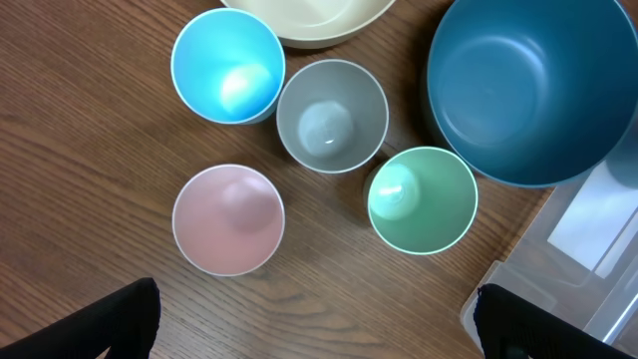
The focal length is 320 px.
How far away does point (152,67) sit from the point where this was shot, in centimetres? 29.5 centimetres.
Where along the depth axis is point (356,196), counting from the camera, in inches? 12.1 inches.
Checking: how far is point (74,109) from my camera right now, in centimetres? 29.4 centimetres.
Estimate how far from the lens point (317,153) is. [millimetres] 302 millimetres.
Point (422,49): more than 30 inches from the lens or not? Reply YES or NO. NO.
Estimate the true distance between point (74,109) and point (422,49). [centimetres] 32.8 centimetres.
